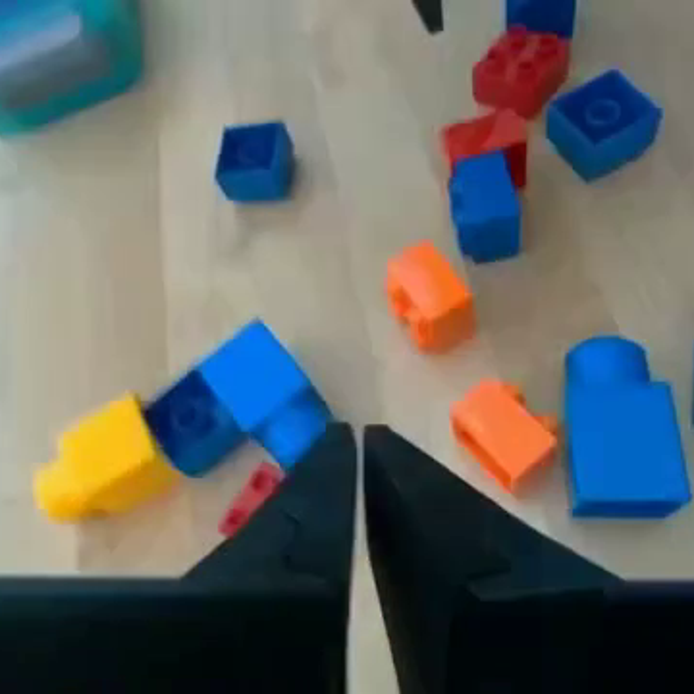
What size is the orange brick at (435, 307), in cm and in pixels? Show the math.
Actual span ≈ 4.3 cm
Opposite edges: (397, 254), (460, 342)
Span in the image = √((460 − 397)² + (342 − 254)²) = 108 px
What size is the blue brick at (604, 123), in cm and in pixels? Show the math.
Actual span ≈ 3.8 cm
Opposite edges: (583, 85), (626, 163)
Span in the image = √((626 − 583)² + (163 − 85)²) = 89 px
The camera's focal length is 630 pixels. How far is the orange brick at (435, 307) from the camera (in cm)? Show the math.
Depth = focal length × actual span ÷ span in the image = 630 × 4.3 ÷ 108 = 25.1 cm
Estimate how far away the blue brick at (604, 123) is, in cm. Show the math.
Depth = focal length × actual span ÷ span in the image = 630 × 3.8 ÷ 89 = 26.9 cm
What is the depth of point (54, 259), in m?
0.345
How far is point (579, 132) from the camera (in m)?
0.253
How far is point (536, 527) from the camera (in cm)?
21.9
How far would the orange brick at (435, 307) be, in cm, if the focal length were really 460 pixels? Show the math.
Depth = focal length × actual span ÷ span in the image = 460 × 4.3 ÷ 108 = 18.3 cm
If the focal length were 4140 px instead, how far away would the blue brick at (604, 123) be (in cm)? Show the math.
Depth = focal length × actual span ÷ span in the image = 4140 × 3.8 ÷ 89 = 176.8 cm
